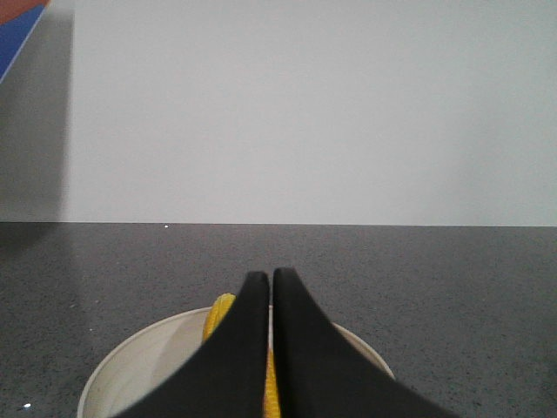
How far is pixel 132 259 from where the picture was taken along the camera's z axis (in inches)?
20.83

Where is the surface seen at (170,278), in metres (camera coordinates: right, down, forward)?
(-0.109, 0.095, 0.481)

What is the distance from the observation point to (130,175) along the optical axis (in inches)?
25.74

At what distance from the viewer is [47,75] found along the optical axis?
2.004 ft

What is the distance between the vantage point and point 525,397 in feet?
0.989

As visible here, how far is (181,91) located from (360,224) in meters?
0.345

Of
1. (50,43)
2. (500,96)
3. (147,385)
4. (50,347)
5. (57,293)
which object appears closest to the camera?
(147,385)

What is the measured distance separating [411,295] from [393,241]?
16.1 centimetres

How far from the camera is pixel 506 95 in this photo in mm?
652

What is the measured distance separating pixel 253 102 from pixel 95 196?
28.3 centimetres

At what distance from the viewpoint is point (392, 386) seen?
6.4cm

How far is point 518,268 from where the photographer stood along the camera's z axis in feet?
1.742

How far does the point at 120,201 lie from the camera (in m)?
0.666

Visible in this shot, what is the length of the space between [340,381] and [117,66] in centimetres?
62.6

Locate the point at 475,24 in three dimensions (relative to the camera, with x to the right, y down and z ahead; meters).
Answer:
(0.301, -0.244, 0.624)

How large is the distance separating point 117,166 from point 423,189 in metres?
0.477

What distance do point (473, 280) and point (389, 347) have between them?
0.190 meters

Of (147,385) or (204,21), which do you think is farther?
(204,21)

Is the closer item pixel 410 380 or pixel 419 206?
pixel 410 380

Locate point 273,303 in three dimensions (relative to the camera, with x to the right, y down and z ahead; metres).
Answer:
(0.001, 0.027, 0.105)

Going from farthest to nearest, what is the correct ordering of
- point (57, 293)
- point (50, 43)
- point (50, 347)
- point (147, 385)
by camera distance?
point (50, 43)
point (57, 293)
point (50, 347)
point (147, 385)

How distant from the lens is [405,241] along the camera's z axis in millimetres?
605

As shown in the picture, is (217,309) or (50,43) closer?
(217,309)
